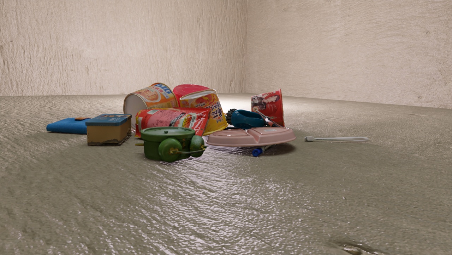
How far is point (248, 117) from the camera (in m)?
0.920
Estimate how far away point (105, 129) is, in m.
0.821
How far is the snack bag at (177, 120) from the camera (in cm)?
85.9
